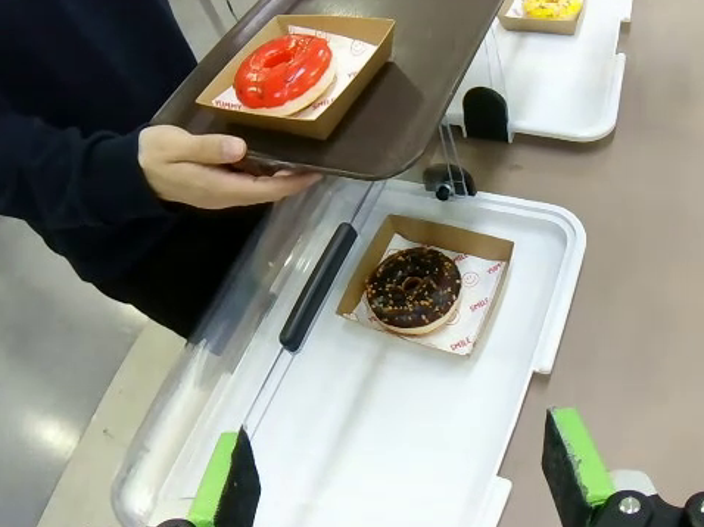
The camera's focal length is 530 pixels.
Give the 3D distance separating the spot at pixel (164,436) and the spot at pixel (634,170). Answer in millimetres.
548 millimetres

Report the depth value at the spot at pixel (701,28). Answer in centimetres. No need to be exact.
64 centimetres

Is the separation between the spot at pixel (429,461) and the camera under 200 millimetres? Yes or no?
No

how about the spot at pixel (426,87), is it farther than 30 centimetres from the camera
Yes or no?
Yes

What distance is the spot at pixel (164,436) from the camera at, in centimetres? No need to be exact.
36 centimetres

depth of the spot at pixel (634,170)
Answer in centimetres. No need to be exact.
55 centimetres

